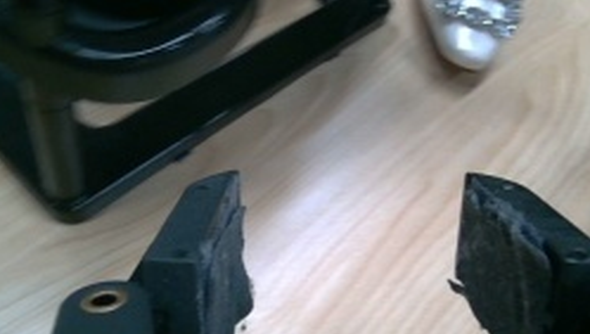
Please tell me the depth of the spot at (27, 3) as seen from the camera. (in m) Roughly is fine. 0.14 metres.
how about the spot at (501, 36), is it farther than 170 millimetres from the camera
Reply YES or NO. YES.
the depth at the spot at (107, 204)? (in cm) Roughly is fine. 24 centimetres.
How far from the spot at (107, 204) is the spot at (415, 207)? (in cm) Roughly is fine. 17 centimetres.
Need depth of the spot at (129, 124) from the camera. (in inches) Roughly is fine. 10 inches.
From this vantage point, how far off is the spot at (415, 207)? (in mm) 296 millimetres.
